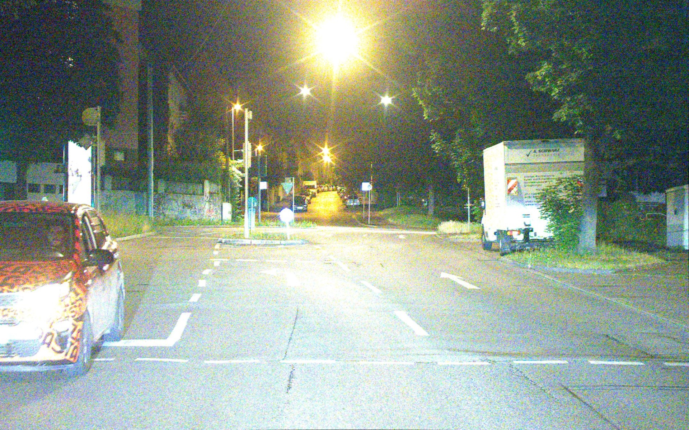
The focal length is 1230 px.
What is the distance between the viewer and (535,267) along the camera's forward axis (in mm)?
27587

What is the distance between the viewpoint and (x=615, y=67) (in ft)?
85.2

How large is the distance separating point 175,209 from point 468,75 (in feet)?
101

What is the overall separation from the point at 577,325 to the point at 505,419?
701 cm

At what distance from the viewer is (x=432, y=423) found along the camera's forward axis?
8.46 m

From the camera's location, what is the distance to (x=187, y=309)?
16.8 meters

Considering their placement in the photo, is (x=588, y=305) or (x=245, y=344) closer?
(x=245, y=344)

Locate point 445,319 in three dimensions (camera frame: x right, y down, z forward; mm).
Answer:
(1332, 1401, 15864)

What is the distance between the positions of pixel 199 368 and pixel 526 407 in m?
3.24

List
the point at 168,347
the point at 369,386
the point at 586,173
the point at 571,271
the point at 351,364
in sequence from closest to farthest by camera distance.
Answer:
the point at 369,386 < the point at 351,364 < the point at 168,347 < the point at 571,271 < the point at 586,173

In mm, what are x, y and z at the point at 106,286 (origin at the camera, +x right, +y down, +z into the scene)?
(-2126, 684, 11081)

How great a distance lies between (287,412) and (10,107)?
135 ft

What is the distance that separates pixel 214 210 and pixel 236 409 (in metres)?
64.2

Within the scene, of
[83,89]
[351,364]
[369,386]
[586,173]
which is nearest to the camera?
[369,386]

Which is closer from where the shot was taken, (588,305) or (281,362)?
(281,362)

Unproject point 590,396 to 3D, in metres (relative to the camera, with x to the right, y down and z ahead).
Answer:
(1.95, 1.46, 9.66)

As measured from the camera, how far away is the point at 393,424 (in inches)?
334

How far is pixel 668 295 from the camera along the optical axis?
19671 mm

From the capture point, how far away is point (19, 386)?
998 cm

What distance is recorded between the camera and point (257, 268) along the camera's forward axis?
25884 mm

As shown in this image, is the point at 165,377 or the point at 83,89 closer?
the point at 165,377

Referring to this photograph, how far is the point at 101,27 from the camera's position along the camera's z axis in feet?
168

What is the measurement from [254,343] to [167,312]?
3.49 m
